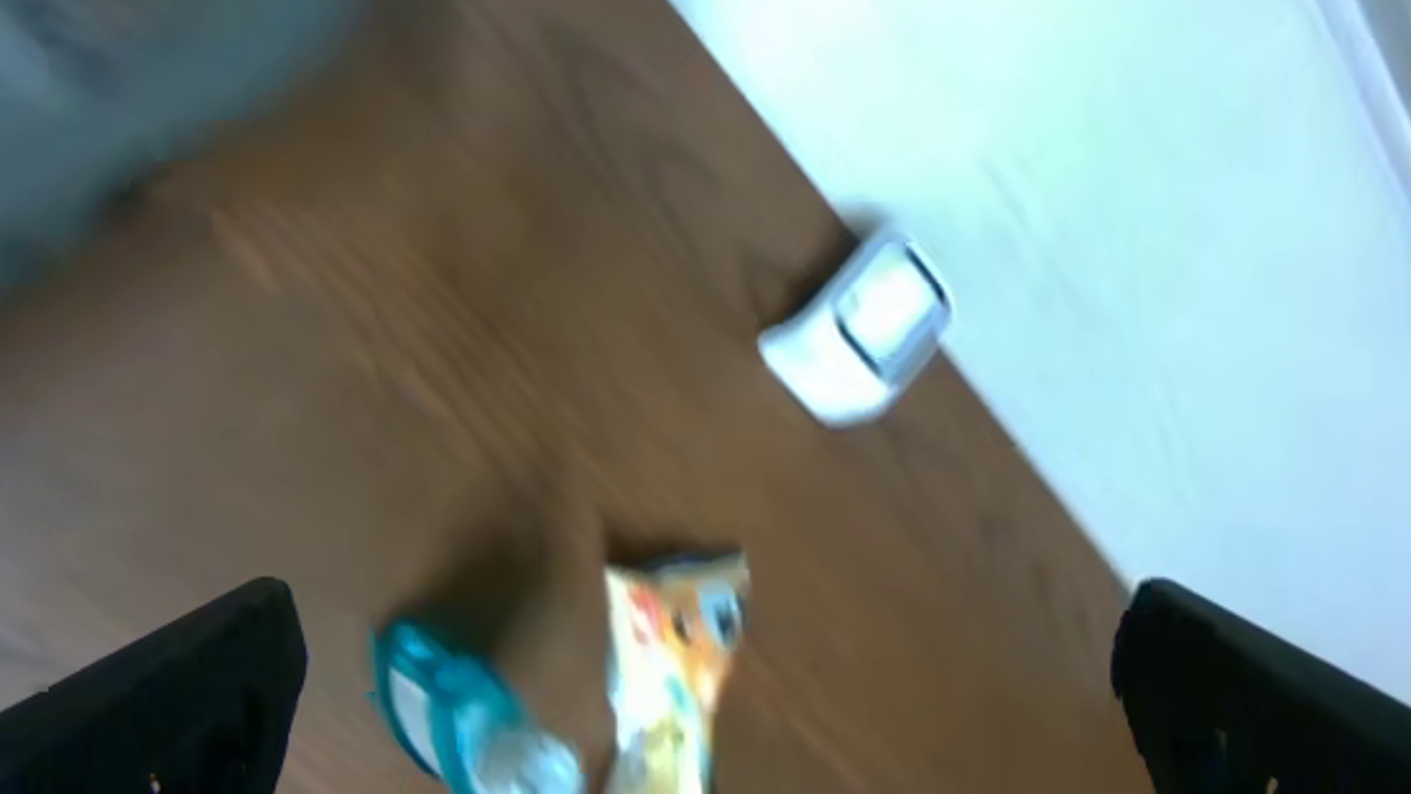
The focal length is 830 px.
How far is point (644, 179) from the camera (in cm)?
58.0
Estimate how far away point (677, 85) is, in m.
0.608
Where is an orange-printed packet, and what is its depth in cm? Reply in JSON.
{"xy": [677, 601], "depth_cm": 48.9}
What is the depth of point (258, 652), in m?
0.089
